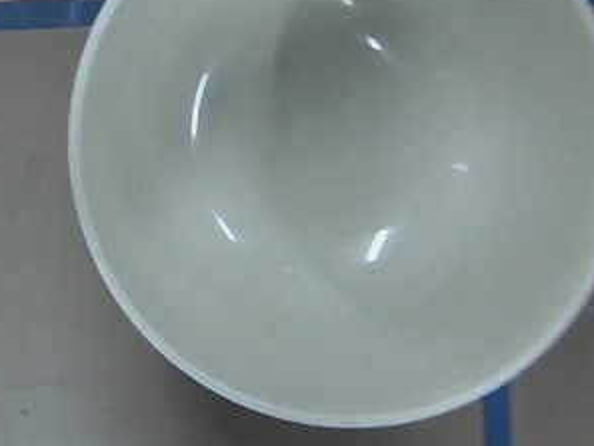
Question: Please tell me the depth of the point at (x=399, y=157) as seen from the camera. Answer in a sentence.
Answer: That's 34.1 cm.

Question: Seen from the camera, which is farther off, the point at (x=441, y=343) or the point at (x=475, y=445)? Answer in a sentence.
Answer: The point at (x=475, y=445) is deeper.

Question: What distance separates the point at (x=101, y=351) from the point at (x=69, y=315)? Tell me briefly.
Answer: Around 1.8 cm, point to point.

Question: From the camera, how far is the point at (x=477, y=39)? Tell me briefly.
Answer: Close to 31.5 cm.

